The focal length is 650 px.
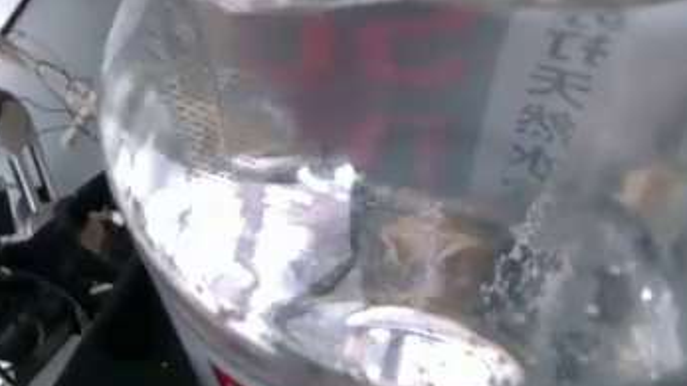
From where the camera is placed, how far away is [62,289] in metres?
0.584

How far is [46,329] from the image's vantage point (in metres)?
0.583

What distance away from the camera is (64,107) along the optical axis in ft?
10.638

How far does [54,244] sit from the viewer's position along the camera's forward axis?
1.919 ft
